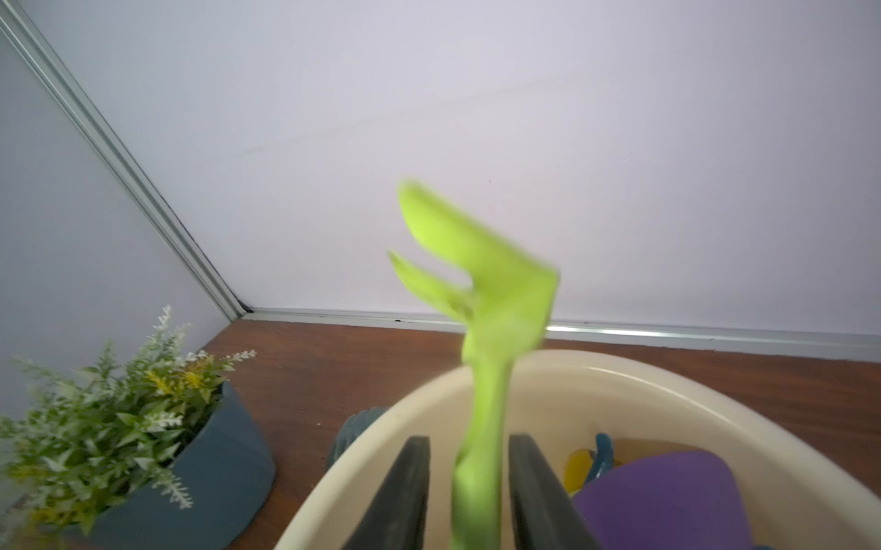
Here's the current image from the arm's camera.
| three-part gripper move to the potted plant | Left 23.5 centimeters, down 12.8 centimeters, forward 8.3 centimeters |
